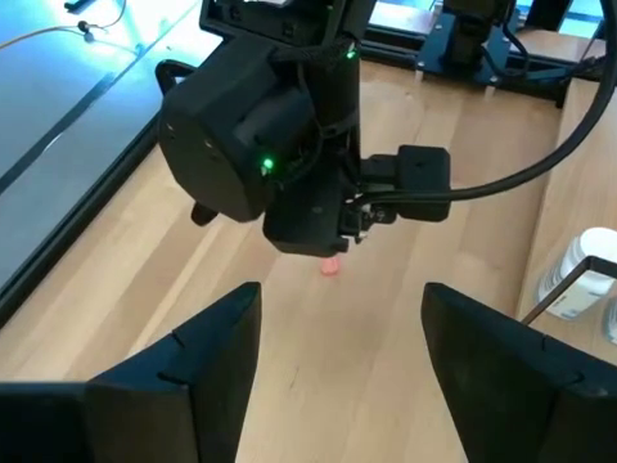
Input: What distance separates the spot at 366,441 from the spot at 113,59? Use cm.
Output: 237.1 cm
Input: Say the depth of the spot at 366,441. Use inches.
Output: 14.5 in
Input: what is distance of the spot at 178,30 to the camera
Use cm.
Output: 231.1 cm
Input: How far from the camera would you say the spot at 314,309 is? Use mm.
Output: 442 mm
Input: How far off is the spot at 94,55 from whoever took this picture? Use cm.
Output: 220.4 cm
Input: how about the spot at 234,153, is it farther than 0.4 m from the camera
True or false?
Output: false
